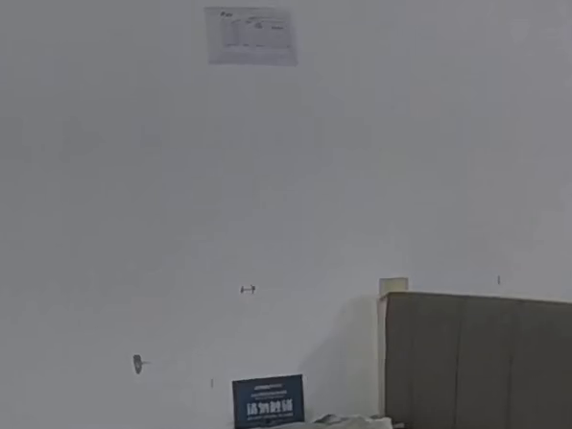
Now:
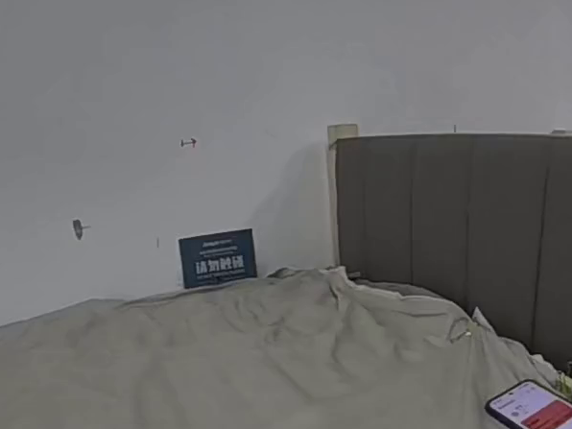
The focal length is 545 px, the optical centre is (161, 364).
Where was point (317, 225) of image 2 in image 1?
[365, 374]
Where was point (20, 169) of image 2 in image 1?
[87, 301]
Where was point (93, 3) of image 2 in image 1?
[168, 147]
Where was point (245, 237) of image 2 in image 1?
[295, 382]
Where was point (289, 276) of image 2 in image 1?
[336, 423]
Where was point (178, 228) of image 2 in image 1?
[232, 371]
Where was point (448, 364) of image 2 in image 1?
out of view
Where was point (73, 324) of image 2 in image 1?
out of view
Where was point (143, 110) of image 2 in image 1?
[208, 255]
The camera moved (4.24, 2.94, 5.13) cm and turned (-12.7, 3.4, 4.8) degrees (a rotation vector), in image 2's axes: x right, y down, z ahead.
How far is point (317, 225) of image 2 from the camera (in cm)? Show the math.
Match in image 1: (365, 374)
Lens distortion: too large to triangulate
Depth by eye ≈ 126.6 cm
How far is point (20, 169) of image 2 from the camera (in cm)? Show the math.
Match in image 1: (87, 301)
Lens distortion: too large to triangulate
Depth by eye ≈ 111.1 cm
